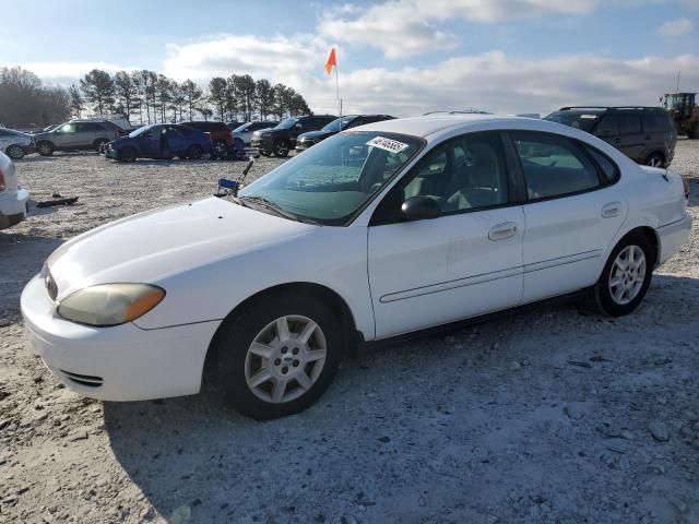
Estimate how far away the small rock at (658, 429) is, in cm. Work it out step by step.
Endpoints: (658, 420), (658, 441)
Actual span ~ 10.6 cm
Apparent span = 441 - 420 = 21 px
Focal length ~ 560 px
Depth = focal length * actual span / apparent span = 560 * 10.6 / 21 = 282.7 cm
